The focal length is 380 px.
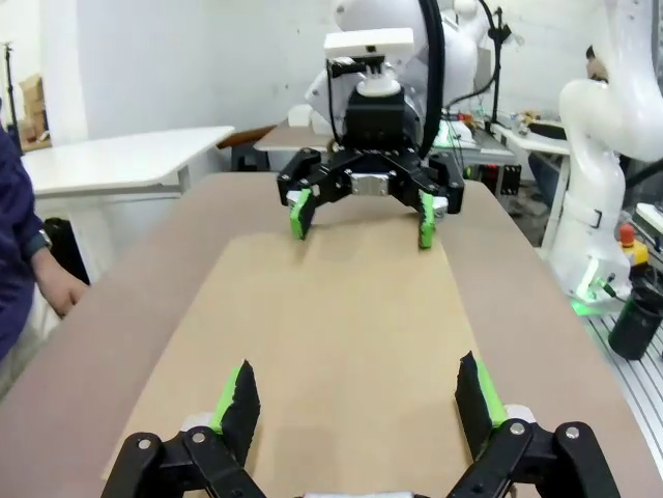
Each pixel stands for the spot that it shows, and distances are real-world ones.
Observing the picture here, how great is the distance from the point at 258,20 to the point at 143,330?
2.943m

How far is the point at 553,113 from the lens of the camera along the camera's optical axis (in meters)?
2.757

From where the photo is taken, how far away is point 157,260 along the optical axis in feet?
1.535

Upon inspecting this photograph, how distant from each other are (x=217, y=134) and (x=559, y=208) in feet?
5.394

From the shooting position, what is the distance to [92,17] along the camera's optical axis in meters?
1.216

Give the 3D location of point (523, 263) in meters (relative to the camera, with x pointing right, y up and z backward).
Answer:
(0.262, -0.011, -0.466)

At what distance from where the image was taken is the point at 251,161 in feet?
9.473

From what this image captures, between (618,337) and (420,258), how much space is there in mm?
494

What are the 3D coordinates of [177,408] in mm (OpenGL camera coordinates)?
(-77, -77, -167)

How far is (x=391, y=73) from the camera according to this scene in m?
0.318

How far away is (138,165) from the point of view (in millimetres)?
891

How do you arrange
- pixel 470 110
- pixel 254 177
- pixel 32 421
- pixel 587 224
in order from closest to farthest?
pixel 32 421 < pixel 587 224 < pixel 254 177 < pixel 470 110

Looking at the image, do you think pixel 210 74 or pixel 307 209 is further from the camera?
pixel 210 74

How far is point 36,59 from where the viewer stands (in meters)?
1.527

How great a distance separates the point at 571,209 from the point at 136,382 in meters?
0.689

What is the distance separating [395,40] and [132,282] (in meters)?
0.399

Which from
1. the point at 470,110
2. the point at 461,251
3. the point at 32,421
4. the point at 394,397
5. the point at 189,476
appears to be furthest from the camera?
the point at 470,110

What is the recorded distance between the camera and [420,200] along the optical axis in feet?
0.941

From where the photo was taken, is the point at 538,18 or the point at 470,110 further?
the point at 538,18

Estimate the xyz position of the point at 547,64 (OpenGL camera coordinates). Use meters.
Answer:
(1.850, 1.625, -2.551)

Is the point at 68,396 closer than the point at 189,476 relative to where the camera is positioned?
No

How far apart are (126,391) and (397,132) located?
333 millimetres

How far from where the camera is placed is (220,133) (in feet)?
3.766
